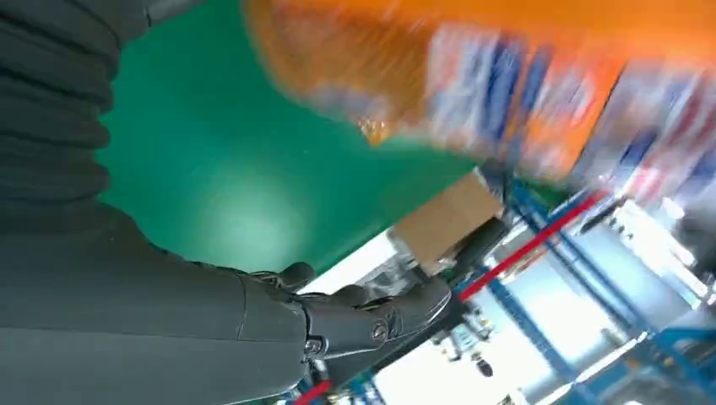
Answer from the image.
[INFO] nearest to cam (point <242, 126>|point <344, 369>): point <242, 126>
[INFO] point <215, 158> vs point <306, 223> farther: point <306, 223>
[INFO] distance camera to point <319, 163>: 46.4 cm
